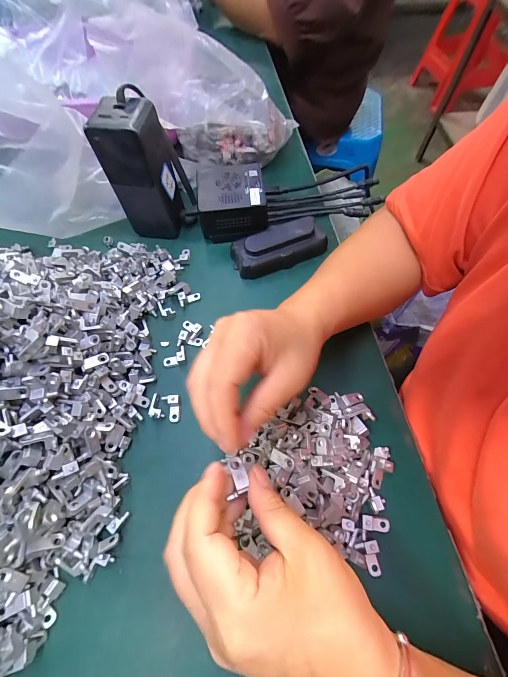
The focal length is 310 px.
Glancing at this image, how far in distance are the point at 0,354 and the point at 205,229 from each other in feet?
0.761

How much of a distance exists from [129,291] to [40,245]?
15.5cm

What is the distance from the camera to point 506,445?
0.650 feet

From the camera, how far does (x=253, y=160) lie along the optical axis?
40.5 centimetres

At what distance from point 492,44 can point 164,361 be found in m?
1.894

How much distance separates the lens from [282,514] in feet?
0.561

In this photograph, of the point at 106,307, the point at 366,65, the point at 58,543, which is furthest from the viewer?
the point at 366,65

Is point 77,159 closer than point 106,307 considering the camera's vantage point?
No

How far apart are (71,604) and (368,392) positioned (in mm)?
287

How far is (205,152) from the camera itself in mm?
402

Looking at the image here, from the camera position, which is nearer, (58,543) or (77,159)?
(58,543)

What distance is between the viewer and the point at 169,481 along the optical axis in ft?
0.855

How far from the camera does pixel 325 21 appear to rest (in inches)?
19.33

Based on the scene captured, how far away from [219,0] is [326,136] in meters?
0.360

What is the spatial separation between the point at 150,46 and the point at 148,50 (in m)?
0.011

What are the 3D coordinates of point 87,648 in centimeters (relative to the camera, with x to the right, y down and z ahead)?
(-11.7, 21.7, 21.5)

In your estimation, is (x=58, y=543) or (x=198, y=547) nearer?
(x=198, y=547)

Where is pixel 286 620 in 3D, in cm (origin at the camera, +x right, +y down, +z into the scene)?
(1.4, 12.0, 13.0)

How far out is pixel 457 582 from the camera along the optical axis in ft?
0.740

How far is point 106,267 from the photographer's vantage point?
0.341 metres

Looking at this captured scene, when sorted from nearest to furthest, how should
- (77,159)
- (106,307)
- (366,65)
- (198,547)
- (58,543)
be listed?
1. (198,547)
2. (58,543)
3. (106,307)
4. (77,159)
5. (366,65)

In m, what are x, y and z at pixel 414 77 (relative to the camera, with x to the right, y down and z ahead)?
(0.708, -1.149, 1.351)

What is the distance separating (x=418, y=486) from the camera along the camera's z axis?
0.252 meters
